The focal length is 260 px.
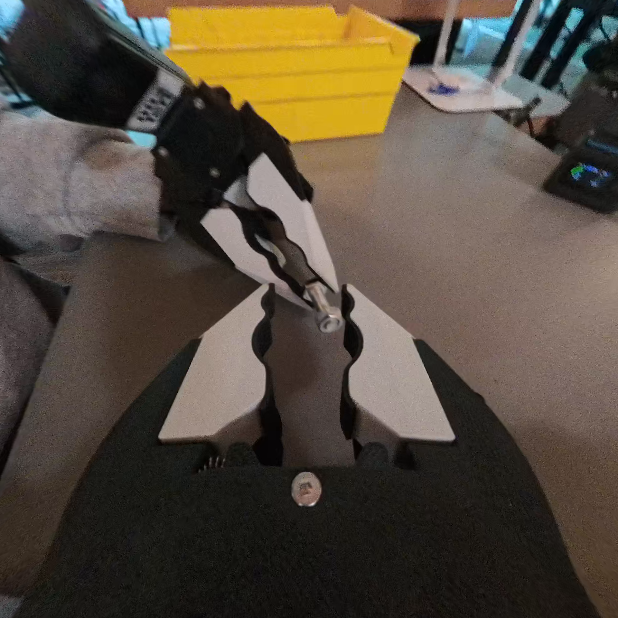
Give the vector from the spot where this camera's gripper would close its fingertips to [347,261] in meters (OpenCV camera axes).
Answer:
(0.036, -0.030, 0.084)

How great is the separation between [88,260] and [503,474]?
0.992ft

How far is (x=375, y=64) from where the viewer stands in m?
0.31

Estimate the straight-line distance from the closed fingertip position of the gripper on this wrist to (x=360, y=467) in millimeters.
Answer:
109

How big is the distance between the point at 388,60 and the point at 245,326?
0.38 metres

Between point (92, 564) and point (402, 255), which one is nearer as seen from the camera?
point (92, 564)

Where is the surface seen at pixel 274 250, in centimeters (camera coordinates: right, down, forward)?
(-3.0, -5.2, 22.9)

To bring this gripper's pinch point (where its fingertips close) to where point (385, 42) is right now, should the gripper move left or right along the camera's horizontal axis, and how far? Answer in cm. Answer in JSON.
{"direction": "right", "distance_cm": 8.6}

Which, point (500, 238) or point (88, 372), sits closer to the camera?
point (88, 372)

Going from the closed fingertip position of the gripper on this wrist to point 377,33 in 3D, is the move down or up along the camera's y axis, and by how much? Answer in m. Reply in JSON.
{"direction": "up", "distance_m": 0.363}

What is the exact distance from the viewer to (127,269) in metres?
0.23

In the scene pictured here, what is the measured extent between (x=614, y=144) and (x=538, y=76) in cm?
268.4

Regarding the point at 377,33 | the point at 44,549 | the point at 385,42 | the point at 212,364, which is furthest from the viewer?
the point at 377,33

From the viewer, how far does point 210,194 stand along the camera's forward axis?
0.18 meters

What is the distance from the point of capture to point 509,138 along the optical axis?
0.39m

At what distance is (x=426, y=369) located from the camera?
0.08m

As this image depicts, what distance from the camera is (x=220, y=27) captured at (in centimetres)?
37.6

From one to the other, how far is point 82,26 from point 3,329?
215 mm

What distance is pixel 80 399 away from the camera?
0.16 metres

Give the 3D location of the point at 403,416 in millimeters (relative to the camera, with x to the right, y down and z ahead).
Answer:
(25, 28, 68)

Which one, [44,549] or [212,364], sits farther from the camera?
[44,549]

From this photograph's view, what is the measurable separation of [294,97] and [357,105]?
8.6 cm

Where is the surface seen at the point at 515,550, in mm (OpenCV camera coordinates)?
(35, 41, 44)

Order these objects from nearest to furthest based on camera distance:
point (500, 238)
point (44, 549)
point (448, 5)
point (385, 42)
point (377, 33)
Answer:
point (44, 549) → point (500, 238) → point (385, 42) → point (377, 33) → point (448, 5)

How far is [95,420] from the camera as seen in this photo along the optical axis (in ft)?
0.51

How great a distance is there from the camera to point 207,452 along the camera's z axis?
6.0cm

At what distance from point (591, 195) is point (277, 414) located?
1.287 ft
